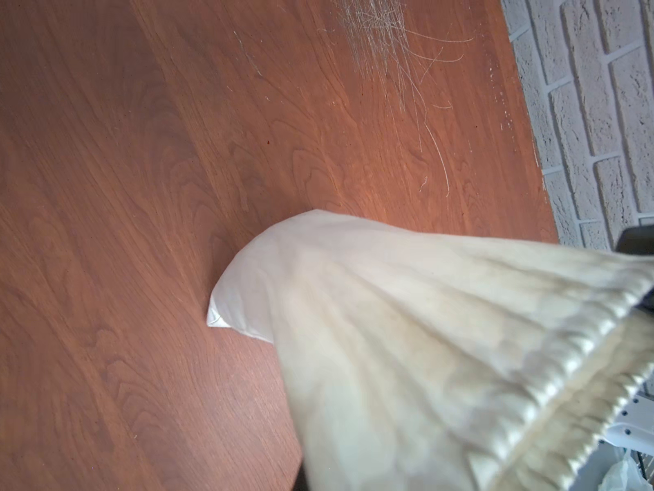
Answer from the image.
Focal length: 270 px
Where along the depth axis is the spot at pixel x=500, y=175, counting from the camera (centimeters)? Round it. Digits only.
50
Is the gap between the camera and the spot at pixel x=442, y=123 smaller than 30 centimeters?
nope
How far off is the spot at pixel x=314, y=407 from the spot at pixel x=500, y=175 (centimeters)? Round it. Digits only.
54
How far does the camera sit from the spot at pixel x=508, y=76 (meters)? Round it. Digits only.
0.51
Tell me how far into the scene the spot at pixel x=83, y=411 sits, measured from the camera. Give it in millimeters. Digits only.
276
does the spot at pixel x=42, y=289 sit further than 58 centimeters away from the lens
nope
